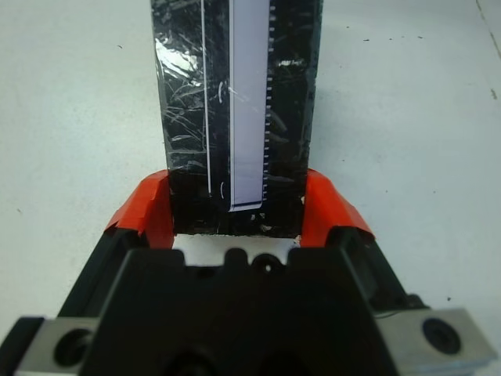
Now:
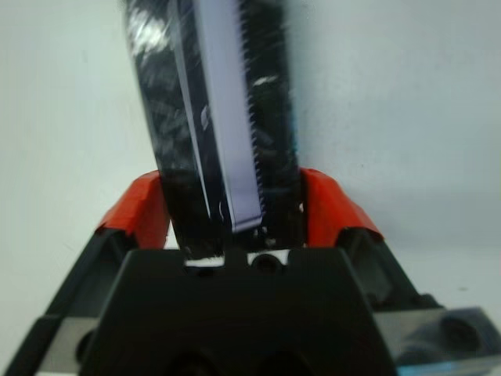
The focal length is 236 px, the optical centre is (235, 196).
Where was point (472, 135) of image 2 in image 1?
[416, 151]
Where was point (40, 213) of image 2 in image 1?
[38, 184]
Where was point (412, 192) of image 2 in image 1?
[376, 191]
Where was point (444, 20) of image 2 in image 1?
[381, 76]
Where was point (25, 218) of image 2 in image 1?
[21, 187]
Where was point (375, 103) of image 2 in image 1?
[338, 122]
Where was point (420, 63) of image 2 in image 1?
[368, 100]
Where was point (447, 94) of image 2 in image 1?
[390, 121]
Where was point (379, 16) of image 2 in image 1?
[336, 71]
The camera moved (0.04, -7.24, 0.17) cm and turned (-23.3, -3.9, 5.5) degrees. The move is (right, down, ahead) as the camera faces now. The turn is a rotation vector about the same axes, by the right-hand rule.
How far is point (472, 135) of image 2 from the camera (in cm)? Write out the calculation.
Same point in image 1: (416, 151)
Lens distortion: too large to triangulate
Depth by eye ~ 12.8 cm
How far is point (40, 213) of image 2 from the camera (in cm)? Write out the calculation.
Same point in image 1: (38, 184)
Lens distortion: small
Corrected for the turn = (38, 184) rotated by (23.3, 3.9, -5.5) degrees = (43, 104)
Parallax in y = 104 - 213 = -109 px
Pixels from centre = 104 - 196 = -92 px
Depth = (focal length * move down - pixels from centre * move ahead) / parallax = (236 * (-7.24) - (-92) * 0.17) / (-109) = (-1708.64 - (-15.64)) / (-109) = -1693 / (-109) = 15.5 cm
